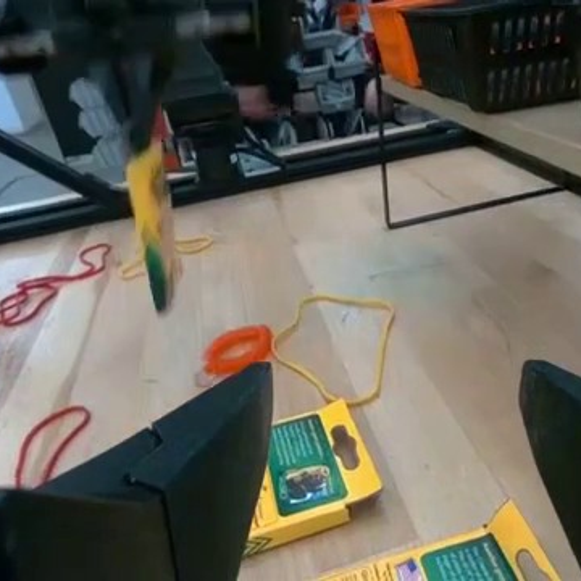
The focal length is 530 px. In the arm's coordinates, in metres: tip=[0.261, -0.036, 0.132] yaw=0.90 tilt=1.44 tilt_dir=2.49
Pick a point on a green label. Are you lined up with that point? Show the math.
Green label: pixel (304, 468)
Where the gripper would land if lowered vertically: below the image
Offset right in the image ~ -0.052 m
Offset up in the image ~ 0.111 m
Image right, in the arm's axes = (cos(yaw), sin(yaw)) = (cos(0.90), sin(0.90)) = (0.622, 0.783)
Image up, in the arm's axes = (-sin(yaw), cos(yaw)) = (-0.783, 0.622)
Move = offset right * image right + offset up * image up = -0.052 * (0.622, 0.783) + 0.111 * (-0.783, 0.622) = (-0.119, 0.028) m
Target = tip + move = (0.261, -0.036) + (-0.119, 0.028) = (0.142, -0.008) m
Distance to move = sqrt((-0.119)**2 + 0.028**2) = 0.122 m
Lined up (within 0.02 m)? 0.122 >= 0.02, so no
